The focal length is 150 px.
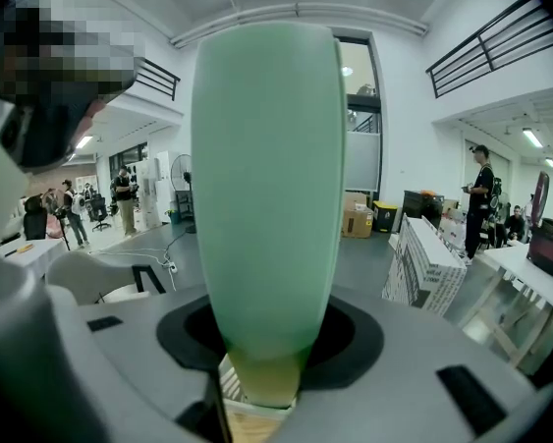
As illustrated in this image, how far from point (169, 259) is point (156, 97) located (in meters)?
2.97

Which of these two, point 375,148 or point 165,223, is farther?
point 165,223

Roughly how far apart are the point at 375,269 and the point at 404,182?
202.8 centimetres

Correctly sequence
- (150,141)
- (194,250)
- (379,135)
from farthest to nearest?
(150,141)
(379,135)
(194,250)

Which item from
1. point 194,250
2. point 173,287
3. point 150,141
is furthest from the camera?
point 150,141

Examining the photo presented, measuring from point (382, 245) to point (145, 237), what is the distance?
12.947 feet

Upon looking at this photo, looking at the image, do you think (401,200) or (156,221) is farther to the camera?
(156,221)

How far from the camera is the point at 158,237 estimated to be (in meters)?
2.20

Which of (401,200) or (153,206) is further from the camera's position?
(153,206)

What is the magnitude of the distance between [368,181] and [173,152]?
420.3 cm

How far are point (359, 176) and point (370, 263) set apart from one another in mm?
1865

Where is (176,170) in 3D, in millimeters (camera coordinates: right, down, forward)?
(-2192, -1084, 2749)

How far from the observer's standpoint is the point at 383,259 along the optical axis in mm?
1592

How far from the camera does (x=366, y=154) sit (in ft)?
8.15

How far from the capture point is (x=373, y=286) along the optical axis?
121.8cm

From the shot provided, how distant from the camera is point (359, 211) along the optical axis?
209.7 cm

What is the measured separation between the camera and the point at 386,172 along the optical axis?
2.31 meters

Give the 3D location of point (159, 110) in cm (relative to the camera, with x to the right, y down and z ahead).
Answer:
(-231.4, -213.7, 198.0)

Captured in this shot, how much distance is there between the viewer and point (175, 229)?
254.2 centimetres

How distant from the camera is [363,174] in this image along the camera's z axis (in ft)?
8.60

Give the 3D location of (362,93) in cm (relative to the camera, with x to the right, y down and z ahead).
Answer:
(175.3, -252.1, 209.8)

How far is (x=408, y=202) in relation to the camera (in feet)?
6.59

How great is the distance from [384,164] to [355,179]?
645 mm
